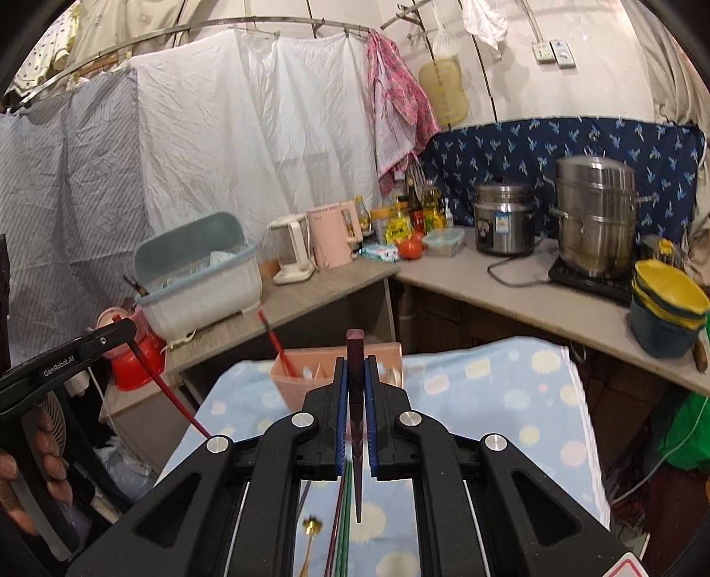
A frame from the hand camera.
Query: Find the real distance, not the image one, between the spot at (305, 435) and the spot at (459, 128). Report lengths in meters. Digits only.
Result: 1.381
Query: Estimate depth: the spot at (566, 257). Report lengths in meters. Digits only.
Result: 0.633
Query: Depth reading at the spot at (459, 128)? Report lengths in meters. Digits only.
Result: 1.049
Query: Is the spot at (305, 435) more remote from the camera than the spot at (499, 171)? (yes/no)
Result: No
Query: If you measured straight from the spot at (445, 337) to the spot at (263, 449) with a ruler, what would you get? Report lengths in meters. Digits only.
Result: 1.047
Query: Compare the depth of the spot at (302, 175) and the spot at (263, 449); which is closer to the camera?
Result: spot at (263, 449)
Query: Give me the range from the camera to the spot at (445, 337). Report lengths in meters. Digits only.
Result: 1.033
